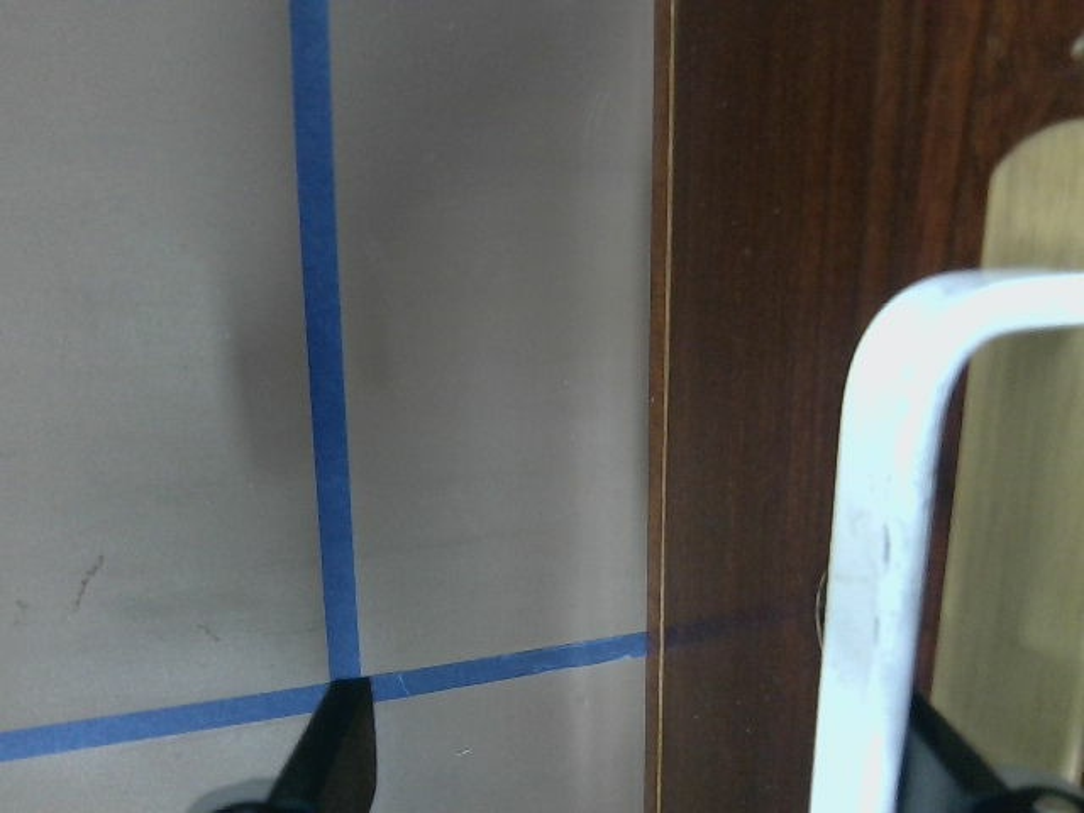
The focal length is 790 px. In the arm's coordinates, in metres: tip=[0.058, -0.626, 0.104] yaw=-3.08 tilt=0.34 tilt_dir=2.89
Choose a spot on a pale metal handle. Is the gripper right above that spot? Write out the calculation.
Pale metal handle: at (881, 561)
Spot straight below the gripper: (479, 515)
Error right in the image ≈ 0.033 m
Error up in the image ≈ 0.038 m, ignoring height (the point only appears below the landing spot because of the viewpoint)
Image right, in the arm's axes = (cos(yaw), sin(yaw)) = (cos(-3.08), sin(-3.08)) = (-0.998, -0.062)
Image up, in the arm's axes = (-sin(yaw), cos(yaw)) = (0.062, -0.998)
Move = error right · image right + error up · image up = 0.033 · (-0.998, -0.062) + 0.038 · (0.062, -0.998) = (-0.031, -0.040) m
New position = tip + move = (0.058, -0.626) + (-0.031, -0.040) = (0.027, -0.666) m
Length of the move = √((-0.031)² + (-0.040)²) = 0.051 m
Lined up (within 0.02 m)? 0.051 ≥ 0.02, so no
